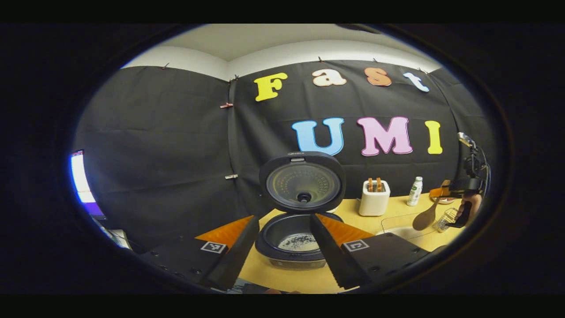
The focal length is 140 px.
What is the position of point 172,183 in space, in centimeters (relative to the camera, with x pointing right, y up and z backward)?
(-69.5, -16.0, -68.2)

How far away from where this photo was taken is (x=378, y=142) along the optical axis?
0.74 meters

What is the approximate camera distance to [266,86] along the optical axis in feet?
3.07

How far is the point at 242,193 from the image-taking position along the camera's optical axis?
3.857 ft

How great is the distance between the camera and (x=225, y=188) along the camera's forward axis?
1.06 m

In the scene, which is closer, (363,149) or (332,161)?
(332,161)

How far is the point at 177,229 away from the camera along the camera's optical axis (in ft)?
2.08

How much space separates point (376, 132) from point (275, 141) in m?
0.70

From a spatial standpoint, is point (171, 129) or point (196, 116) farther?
point (196, 116)

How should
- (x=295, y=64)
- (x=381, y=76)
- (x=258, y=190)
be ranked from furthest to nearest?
1. (x=258, y=190)
2. (x=295, y=64)
3. (x=381, y=76)

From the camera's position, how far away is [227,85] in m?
1.07

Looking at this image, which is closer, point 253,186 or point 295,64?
point 295,64

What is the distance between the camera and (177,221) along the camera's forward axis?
0.65m

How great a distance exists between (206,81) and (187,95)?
0.24 m

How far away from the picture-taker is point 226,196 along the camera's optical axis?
1.06m

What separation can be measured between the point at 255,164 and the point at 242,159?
0.13 meters

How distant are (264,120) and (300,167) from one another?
2.476 feet

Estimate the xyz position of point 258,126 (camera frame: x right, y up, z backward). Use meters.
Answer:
(-0.179, 0.291, -1.016)

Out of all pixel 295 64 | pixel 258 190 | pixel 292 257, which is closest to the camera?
pixel 292 257

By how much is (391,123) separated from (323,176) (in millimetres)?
728

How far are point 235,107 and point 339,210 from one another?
1.15 metres

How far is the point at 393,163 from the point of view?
0.71 m

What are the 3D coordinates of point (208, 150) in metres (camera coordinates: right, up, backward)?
(-0.556, 0.087, -0.943)
